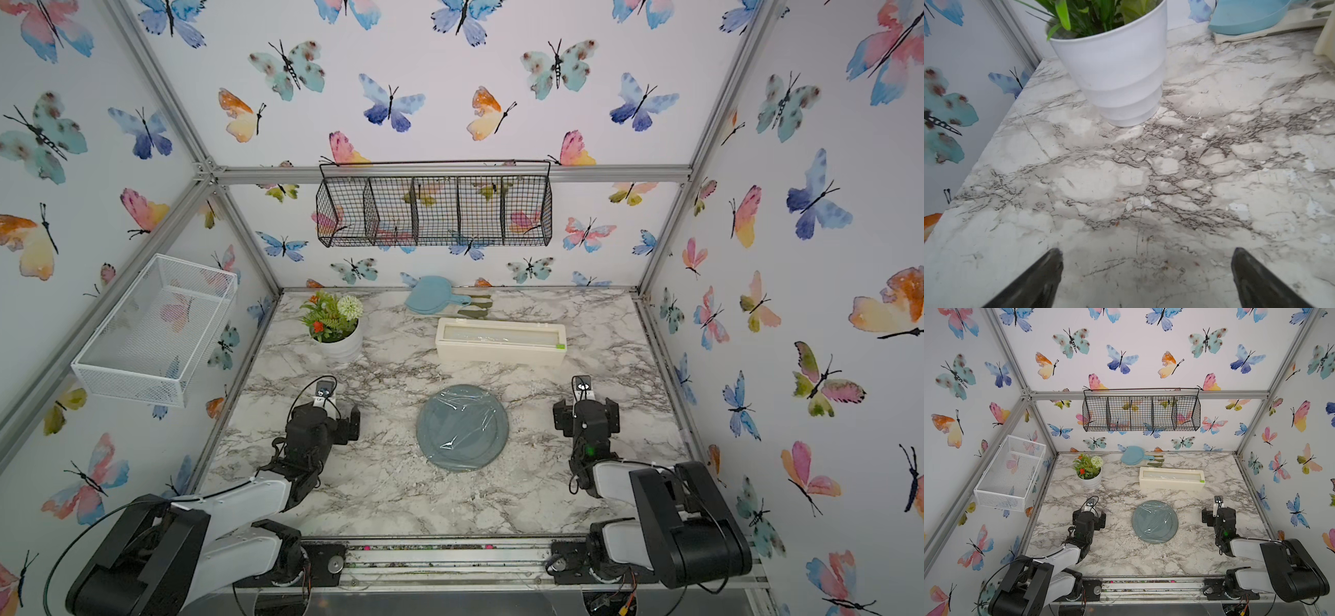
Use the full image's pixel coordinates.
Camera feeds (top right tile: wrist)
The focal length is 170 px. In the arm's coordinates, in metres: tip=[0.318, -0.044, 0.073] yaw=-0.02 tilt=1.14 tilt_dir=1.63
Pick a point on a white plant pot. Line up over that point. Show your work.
White plant pot: at (1115, 74)
Where the gripper would land: (1155, 270)
Offset right in the image ≈ -0.023 m
Offset up in the image ≈ 0.144 m
Image right, in the arm's axes = (cos(yaw), sin(yaw)) = (cos(-0.02), sin(-0.02)) = (1.000, -0.020)
Image up, in the arm's axes = (-sin(yaw), cos(yaw)) = (0.020, 1.000)
Move = offset right · image right + offset up · image up = -0.023 · (1.000, -0.020) + 0.144 · (0.020, 1.000) = (-0.020, 0.144) m
New position = tip + move = (0.318, -0.044) + (-0.020, 0.144) = (0.298, 0.100) m
Length of the move = √((-0.020)² + 0.144²) = 0.145 m
Lined up already (within 0.02 m)? 0.145 ≥ 0.02, so no
